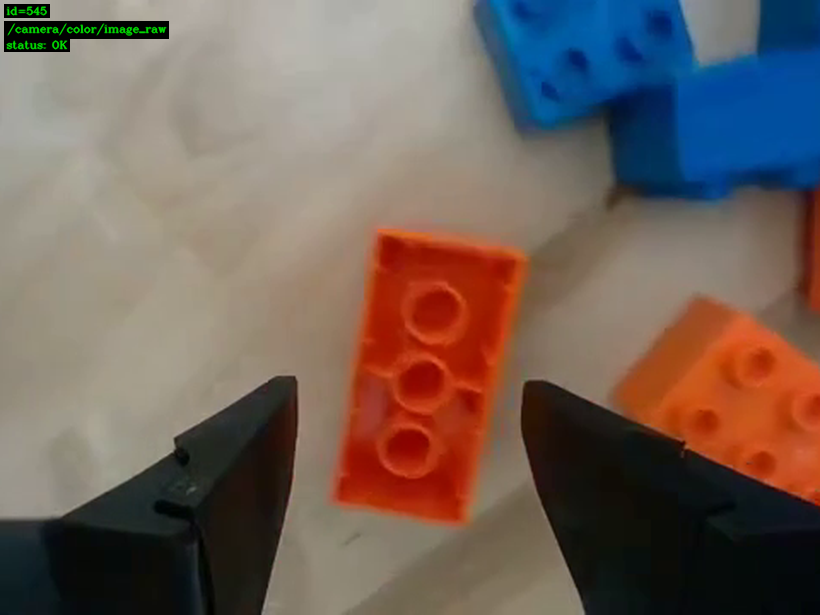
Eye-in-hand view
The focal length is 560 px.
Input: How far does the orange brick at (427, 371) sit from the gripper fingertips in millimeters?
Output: 13 mm
